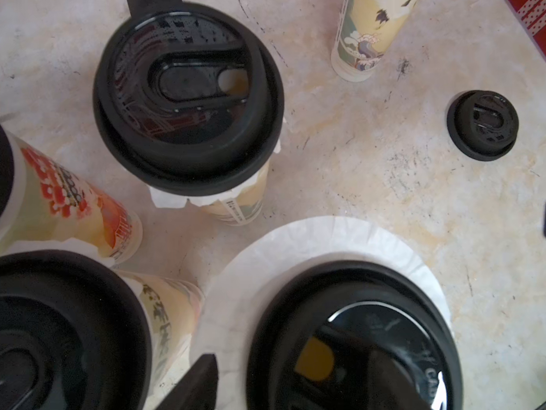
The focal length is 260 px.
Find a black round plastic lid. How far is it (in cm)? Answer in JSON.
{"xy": [481, 118], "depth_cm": 32.6}
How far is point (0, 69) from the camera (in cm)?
30.0
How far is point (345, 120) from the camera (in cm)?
32.8
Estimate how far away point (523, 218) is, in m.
0.326
